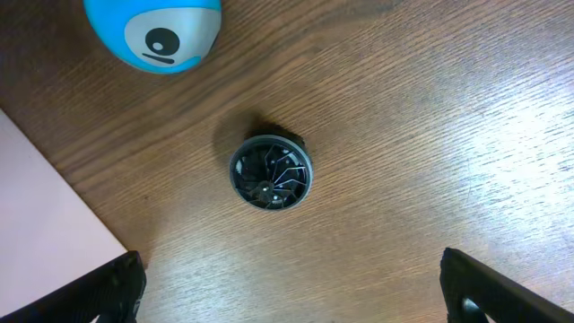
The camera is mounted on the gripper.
To grasp the black round disc toy @ (270, 167), the gripper must open about 0.05 m.
The camera sees the black round disc toy @ (270, 167) at a depth of 0.18 m.
The Euclidean distance from the blue toy @ (158, 32) to the black round disc toy @ (270, 167) measures 0.09 m.
